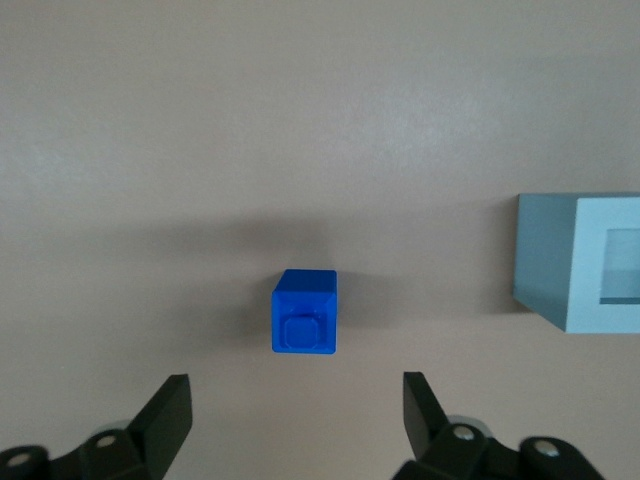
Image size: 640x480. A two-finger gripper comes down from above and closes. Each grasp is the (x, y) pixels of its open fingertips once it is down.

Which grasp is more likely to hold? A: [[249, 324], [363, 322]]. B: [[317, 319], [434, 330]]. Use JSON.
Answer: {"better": "A", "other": "finger_hits_object"}

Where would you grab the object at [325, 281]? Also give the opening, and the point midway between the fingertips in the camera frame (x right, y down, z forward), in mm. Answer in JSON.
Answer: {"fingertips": [[263, 310], [350, 314]], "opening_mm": 66, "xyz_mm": [-13, 54, 291]}

